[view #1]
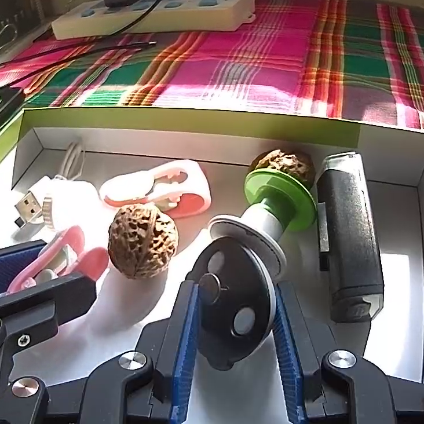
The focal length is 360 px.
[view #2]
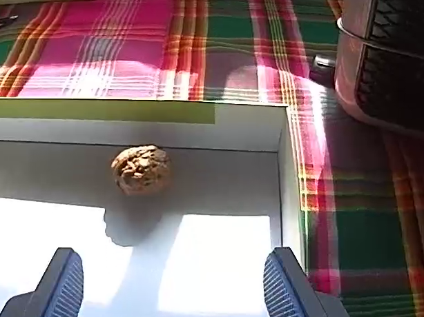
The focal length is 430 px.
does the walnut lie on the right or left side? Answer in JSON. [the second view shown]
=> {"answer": "left"}
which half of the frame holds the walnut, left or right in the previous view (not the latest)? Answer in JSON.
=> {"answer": "left"}
